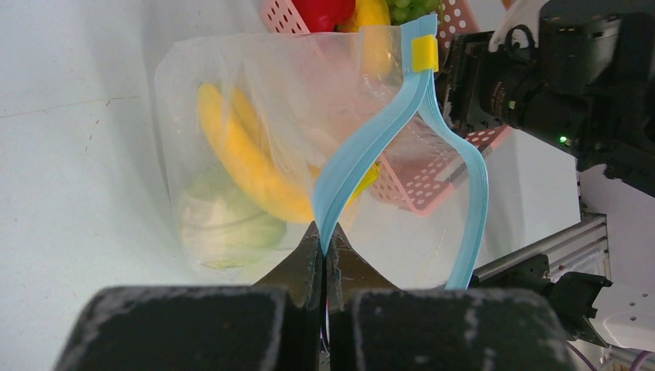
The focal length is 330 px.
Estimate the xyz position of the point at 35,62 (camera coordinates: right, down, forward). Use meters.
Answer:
(-0.254, -0.107, 0.284)

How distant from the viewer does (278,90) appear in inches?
12.97

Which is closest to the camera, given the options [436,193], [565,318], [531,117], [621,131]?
[621,131]

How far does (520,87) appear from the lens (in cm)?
28.7

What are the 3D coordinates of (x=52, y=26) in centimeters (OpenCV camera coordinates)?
(-24.3, -13.9, 28.8)

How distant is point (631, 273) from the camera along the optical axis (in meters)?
0.672

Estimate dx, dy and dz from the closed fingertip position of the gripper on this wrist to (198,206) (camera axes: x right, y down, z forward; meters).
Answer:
(-0.115, -0.001, 0.145)

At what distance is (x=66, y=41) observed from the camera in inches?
11.53

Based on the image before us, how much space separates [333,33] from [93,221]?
294mm

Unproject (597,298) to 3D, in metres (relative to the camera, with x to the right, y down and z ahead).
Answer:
(0.339, 0.143, 0.417)

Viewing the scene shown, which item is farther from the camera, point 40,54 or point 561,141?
point 40,54

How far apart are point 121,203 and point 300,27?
24.2 cm

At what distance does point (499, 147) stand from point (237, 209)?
1.471 feet

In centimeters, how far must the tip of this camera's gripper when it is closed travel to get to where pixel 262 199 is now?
14.4

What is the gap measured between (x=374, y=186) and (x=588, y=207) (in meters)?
0.589

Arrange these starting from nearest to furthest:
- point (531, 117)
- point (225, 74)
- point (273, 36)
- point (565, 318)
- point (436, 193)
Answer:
point (531, 117)
point (225, 74)
point (273, 36)
point (436, 193)
point (565, 318)

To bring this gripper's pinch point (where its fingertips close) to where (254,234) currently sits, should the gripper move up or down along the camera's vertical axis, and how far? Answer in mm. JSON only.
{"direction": "down", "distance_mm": 24}

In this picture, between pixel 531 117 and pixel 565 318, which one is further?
pixel 565 318

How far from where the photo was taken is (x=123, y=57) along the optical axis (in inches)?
12.27

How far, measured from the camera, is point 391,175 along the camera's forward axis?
35.9 cm

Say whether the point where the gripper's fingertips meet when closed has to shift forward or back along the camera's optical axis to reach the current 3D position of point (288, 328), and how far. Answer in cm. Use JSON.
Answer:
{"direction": "back", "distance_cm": 11.1}

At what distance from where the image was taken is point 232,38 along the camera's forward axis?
0.351m

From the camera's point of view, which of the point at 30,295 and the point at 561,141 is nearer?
the point at 561,141

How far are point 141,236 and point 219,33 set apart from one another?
0.222 metres

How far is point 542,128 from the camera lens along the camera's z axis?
0.274m

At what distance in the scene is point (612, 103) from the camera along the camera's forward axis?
0.225m

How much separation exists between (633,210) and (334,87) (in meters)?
0.686
